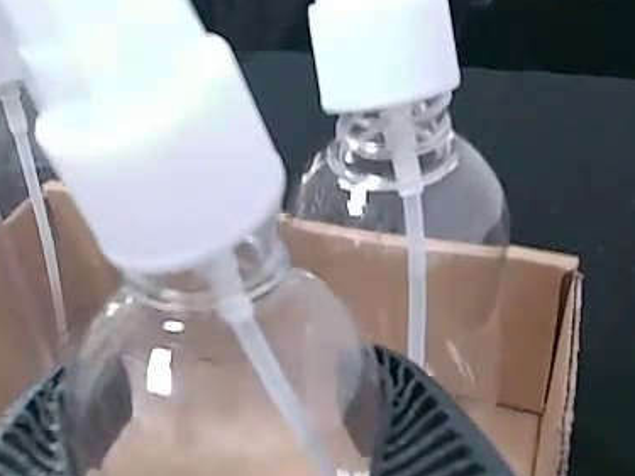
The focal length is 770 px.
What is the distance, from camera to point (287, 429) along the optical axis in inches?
4.13

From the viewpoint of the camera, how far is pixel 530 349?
0.196m

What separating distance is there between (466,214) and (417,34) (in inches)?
1.37

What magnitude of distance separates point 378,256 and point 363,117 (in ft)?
0.088

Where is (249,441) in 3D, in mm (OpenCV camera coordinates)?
(-9, 27, 104)

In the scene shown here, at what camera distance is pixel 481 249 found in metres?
0.143

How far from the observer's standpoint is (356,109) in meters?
0.125

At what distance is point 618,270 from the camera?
0.834 feet

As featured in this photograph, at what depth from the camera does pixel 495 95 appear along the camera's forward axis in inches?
13.74

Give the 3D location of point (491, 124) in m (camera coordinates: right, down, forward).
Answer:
(0.074, -0.048, 0.331)

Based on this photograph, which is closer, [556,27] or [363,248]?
[363,248]

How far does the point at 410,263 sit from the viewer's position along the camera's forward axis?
140mm

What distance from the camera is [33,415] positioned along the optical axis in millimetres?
106

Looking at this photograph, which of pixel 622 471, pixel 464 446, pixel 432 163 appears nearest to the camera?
pixel 464 446

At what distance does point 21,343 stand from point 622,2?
4.979 feet

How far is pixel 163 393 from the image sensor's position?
10.3 cm

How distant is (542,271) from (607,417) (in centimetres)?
5.3

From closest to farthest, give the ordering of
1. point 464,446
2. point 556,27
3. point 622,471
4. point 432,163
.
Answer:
1. point 464,446
2. point 432,163
3. point 622,471
4. point 556,27

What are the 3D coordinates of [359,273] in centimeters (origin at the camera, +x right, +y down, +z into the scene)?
(0.8, 0.7, 14.3)

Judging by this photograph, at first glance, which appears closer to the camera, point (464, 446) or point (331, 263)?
point (464, 446)

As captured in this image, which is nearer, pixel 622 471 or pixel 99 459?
pixel 99 459

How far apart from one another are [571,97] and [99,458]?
0.290m

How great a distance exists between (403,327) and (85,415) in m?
0.065
